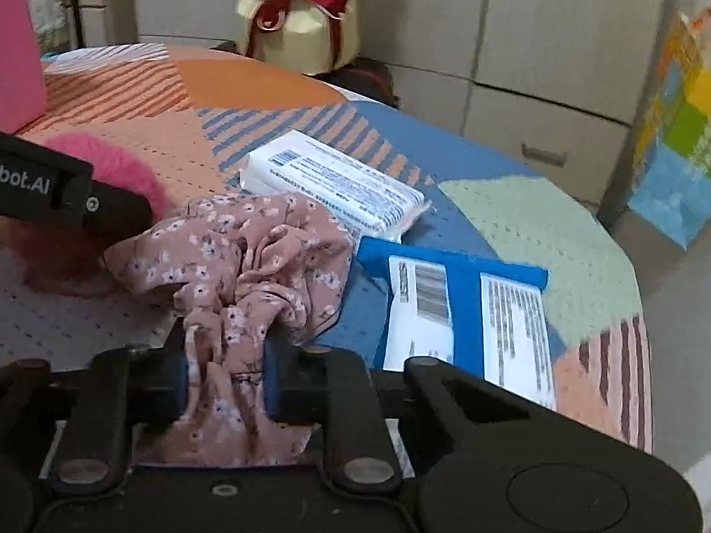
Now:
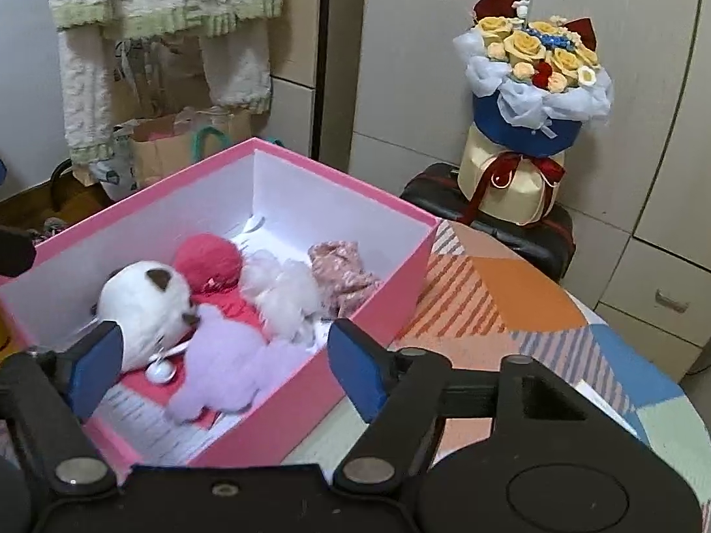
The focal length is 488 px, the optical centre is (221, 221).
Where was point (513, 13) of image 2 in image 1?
out of view
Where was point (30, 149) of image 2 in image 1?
out of view
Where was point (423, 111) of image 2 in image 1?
out of view
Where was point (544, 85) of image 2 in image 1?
out of view
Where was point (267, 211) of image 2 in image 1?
out of view
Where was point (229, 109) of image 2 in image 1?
hidden
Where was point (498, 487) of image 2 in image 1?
on the gripper
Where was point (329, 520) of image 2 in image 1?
on the gripper
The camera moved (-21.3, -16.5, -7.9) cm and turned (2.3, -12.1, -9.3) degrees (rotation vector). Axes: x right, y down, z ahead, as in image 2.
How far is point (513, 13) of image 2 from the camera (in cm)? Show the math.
Same point in image 1: out of view, so can't triangulate
Depth ≈ 63.4 cm
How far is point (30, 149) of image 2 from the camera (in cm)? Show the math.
Same point in image 1: out of view, so can't triangulate
Depth ≈ 161.9 cm
